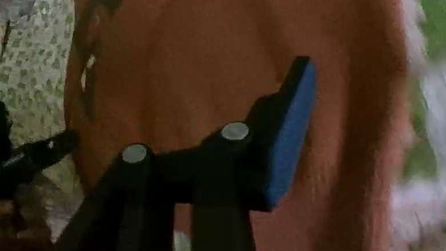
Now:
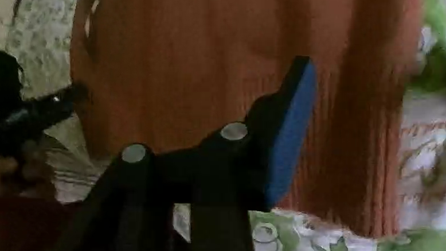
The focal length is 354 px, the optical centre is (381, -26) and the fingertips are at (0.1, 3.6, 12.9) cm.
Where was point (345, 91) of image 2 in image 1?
[343, 177]
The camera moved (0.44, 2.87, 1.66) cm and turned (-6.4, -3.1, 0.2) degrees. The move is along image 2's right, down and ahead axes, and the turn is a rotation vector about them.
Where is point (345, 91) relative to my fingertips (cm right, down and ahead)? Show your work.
Match in image 1: (343, 177)
Lens distortion: too large to triangulate
Estimated depth ≈ 12.6 cm
Right of the camera = (x - centre x) × depth / focal length = (345 - 381) × 12.6 / 354 = -1.3 cm
Down from the camera = (y - centre y) × depth / focal length = (91 - (-26)) × 12.6 / 354 = 4.2 cm
From the fingertips = (right, down, depth) - fingertips = (-1.3, 4.2, 12.6) - (0.1, 3.6, 12.9) = (-1.4, 0.6, -0.3) cm
Would the fingertips close on that exact spot? yes
